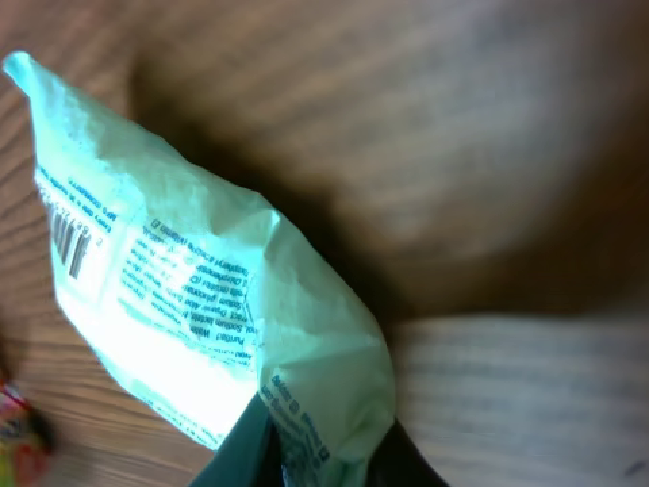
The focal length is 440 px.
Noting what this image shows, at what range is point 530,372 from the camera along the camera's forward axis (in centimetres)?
9.9

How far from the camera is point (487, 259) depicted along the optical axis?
0.306ft

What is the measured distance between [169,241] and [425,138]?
0.058 meters

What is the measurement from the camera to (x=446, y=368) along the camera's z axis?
10.8cm

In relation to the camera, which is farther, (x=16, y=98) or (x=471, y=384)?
(x=16, y=98)

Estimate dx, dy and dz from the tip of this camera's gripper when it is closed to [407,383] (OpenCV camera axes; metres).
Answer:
(0.023, 0.002, 0.021)

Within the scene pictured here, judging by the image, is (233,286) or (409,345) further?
(409,345)

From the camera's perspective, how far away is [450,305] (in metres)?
0.101

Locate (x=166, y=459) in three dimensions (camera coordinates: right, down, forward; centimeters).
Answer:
(-7.0, 9.6, 19.3)

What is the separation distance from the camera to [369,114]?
0.093m

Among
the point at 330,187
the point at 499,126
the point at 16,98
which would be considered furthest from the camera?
the point at 16,98

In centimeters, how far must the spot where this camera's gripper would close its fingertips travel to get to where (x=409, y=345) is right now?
2.9

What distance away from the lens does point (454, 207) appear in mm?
92

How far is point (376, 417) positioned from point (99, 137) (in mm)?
86

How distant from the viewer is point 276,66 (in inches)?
3.87

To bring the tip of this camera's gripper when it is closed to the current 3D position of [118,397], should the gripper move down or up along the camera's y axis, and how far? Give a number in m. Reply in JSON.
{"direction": "down", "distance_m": 0.033}

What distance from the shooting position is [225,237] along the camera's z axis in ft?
0.300

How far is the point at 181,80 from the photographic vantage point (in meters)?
0.111

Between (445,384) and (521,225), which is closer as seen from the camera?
(521,225)

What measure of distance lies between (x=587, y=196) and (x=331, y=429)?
0.062m

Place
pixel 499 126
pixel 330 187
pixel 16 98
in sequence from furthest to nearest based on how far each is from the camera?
pixel 16 98 → pixel 330 187 → pixel 499 126

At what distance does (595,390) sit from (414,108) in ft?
0.232

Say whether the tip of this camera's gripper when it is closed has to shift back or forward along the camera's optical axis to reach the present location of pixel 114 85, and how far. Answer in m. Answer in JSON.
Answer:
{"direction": "forward", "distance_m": 0.028}

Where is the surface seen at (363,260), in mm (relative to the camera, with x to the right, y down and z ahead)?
(9, 4, 107)

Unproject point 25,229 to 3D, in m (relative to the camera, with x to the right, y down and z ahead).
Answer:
(-0.122, -0.006, 0.175)

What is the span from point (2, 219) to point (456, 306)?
0.185 m

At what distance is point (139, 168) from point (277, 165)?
0.032m
